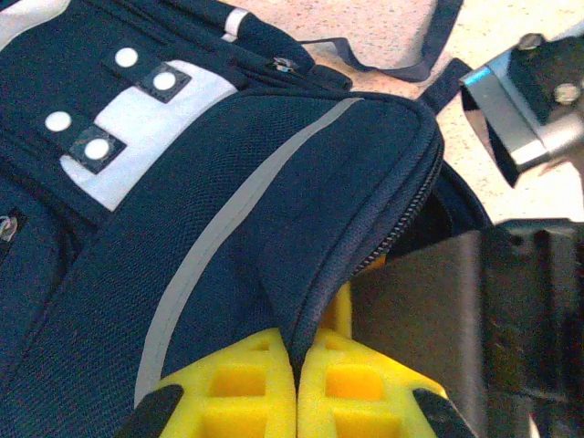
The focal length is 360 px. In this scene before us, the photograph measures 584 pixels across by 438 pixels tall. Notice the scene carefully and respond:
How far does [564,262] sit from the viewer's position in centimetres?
8.1

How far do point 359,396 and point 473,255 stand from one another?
43 millimetres

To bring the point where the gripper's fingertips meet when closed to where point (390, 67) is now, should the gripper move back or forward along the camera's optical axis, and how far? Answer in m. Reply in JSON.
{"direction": "forward", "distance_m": 0.242}

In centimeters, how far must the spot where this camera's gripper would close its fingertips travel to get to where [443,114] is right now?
29.9

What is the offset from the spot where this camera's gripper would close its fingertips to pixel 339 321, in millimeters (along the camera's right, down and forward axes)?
(12, -5, 8)

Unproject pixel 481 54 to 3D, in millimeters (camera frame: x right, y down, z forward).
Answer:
(183, -159, 340)

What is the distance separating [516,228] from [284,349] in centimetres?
6.4

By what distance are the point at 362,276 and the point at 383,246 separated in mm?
15

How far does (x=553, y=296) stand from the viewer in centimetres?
8.1

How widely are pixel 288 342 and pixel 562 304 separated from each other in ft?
0.21

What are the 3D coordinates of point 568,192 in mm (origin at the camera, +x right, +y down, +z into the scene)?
(244, -23, 310)

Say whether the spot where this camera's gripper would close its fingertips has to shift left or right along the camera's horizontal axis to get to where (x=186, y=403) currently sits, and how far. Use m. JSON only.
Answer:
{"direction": "left", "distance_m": 0.019}

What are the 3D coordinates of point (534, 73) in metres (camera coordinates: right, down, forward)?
(0.075, -0.045, 0.108)

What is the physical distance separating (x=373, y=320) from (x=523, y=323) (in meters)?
0.04

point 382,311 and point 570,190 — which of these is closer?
point 382,311

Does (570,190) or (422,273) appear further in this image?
(570,190)

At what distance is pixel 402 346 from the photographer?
0.299ft

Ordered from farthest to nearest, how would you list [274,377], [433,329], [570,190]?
[570,190], [433,329], [274,377]

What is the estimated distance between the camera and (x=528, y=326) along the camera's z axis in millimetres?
82

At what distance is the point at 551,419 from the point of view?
9.0 centimetres

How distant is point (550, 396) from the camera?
0.265ft

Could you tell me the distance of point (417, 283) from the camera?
0.09 meters

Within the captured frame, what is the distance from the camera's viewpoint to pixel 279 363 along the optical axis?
71 mm

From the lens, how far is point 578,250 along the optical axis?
0.293 feet

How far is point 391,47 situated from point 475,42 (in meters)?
0.08

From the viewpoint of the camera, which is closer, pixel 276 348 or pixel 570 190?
pixel 276 348

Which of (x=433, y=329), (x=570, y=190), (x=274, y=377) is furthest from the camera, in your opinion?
(x=570, y=190)
